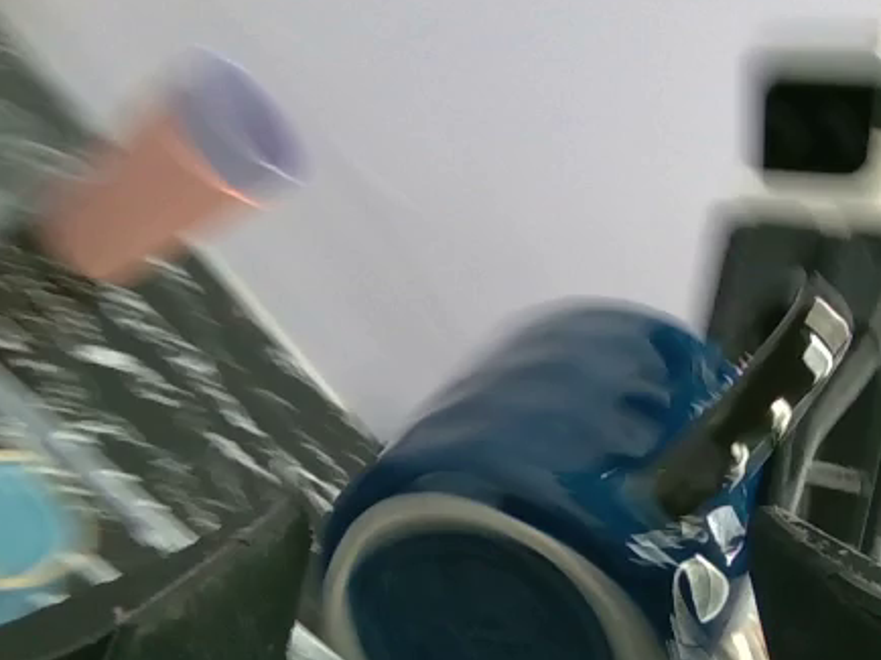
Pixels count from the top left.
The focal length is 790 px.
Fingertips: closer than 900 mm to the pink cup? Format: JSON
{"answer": true}
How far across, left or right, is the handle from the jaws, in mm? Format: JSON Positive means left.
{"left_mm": -40}
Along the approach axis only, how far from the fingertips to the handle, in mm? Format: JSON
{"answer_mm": 15}
